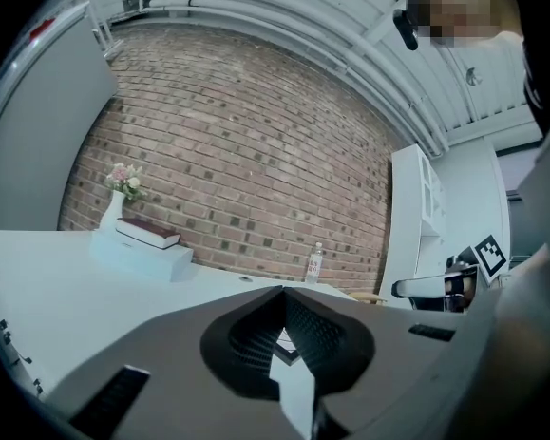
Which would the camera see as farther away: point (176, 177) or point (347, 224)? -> Point (347, 224) is farther.
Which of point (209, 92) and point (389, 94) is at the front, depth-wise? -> Point (209, 92) sits closer.
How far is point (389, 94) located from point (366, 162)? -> I'd say 914 mm.
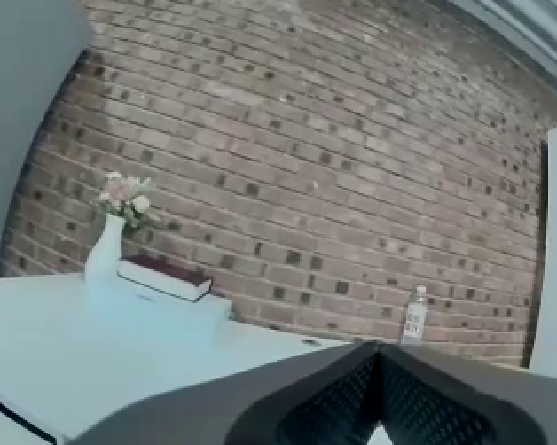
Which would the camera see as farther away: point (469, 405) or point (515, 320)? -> Point (515, 320) is farther.
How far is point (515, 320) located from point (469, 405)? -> I'd say 1343 mm.
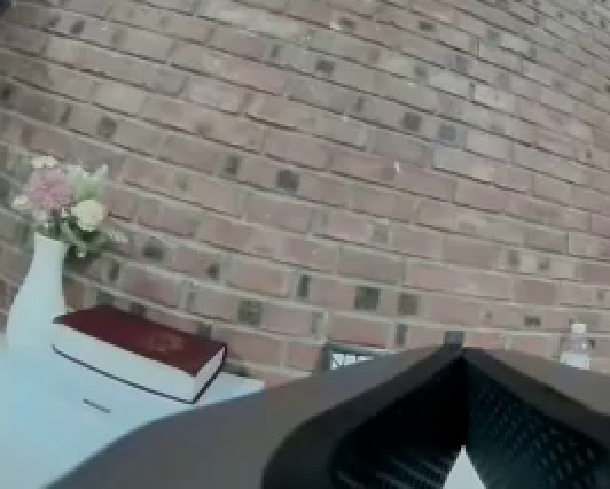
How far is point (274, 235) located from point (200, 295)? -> I'd say 164 mm.
